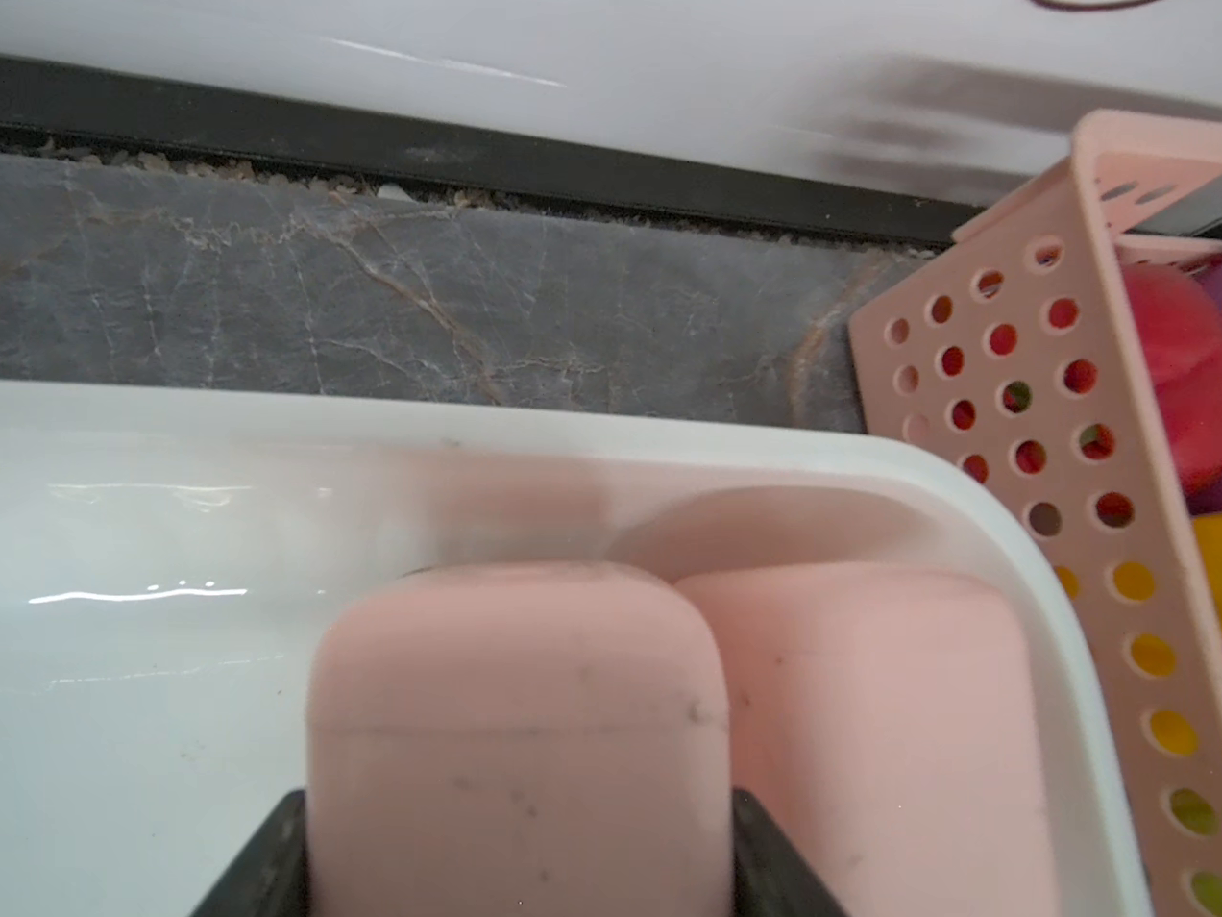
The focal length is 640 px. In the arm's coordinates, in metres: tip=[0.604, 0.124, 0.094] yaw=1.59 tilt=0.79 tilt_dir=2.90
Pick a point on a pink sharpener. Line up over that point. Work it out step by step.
Pink sharpener: at (512, 731)
Spot straight below the gripper: (521, 824)
Gap right in the picture: about -0.008 m
Gap up in the picture: about 0.014 m
Picture right, in the arm's axes = (cos(yaw), sin(yaw)) = (cos(1.59), sin(1.59)) = (-0.019, 1.000)
Picture up, in the arm's axes = (-sin(yaw), cos(yaw)) = (-1.000, -0.019)
Move = gap right * picture right + gap up * picture up = -0.008 * (-0.019, 1.000) + 0.014 * (-1.000, -0.019) = (-0.014, -0.008) m
New position = tip + move = (0.604, 0.124) + (-0.014, -0.008) = (0.590, 0.116) m
Length of the move = sqrt((-0.014)^2 + (-0.008)^2) = 0.016 m
Lined up before moving (within 0.02 m)? 0.016 < 0.02, so yes
